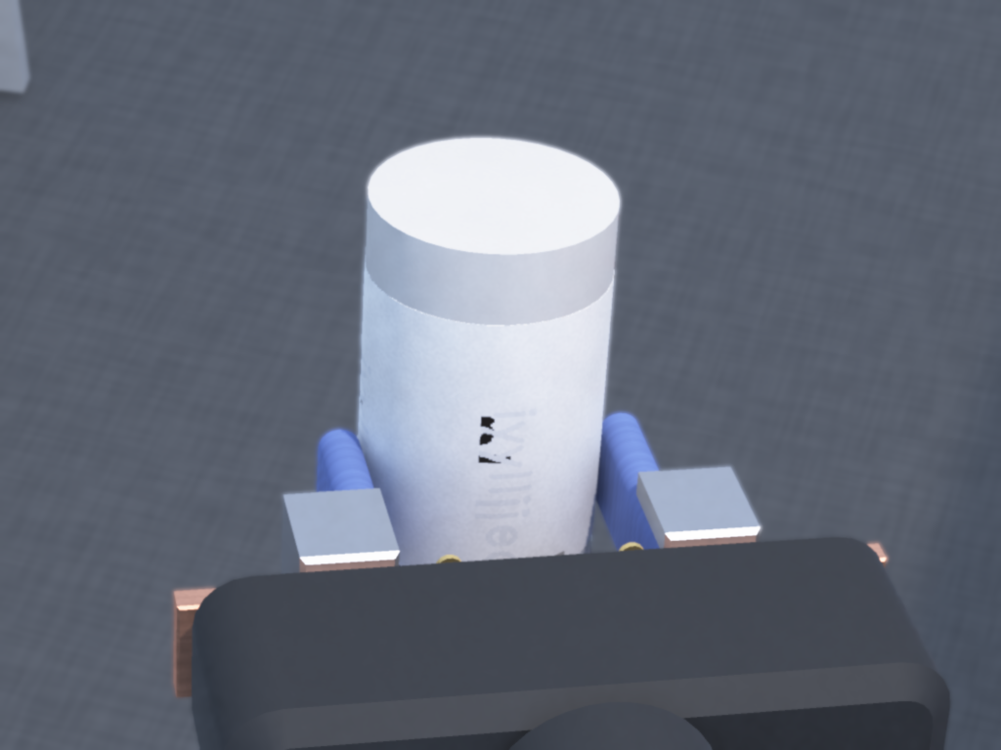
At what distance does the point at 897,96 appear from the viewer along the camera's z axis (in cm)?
202.2

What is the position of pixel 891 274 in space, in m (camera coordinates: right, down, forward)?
(0.224, -0.058, 1.916)

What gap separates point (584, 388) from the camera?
0.635 metres

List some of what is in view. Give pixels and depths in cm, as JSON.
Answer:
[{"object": "bottle", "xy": [486, 347], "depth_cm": 61.9}]

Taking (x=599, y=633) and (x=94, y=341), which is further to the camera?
(x=94, y=341)

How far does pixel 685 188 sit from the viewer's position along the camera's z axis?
6.454 ft

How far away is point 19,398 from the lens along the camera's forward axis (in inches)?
73.00

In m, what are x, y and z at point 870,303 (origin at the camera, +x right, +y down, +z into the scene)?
(0.211, -0.041, 1.900)

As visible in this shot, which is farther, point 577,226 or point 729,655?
point 577,226

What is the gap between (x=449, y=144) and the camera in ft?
2.124

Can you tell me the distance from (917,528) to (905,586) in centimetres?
4.1

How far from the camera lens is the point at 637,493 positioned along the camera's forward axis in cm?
63.6

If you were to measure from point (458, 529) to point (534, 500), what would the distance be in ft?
0.051

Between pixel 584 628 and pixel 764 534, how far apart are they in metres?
1.208

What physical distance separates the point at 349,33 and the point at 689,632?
4.962 ft

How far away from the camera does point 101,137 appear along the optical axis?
2.003 meters

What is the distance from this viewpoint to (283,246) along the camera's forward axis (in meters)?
1.936

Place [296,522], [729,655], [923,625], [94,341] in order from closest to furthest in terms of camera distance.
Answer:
[729,655]
[296,522]
[923,625]
[94,341]
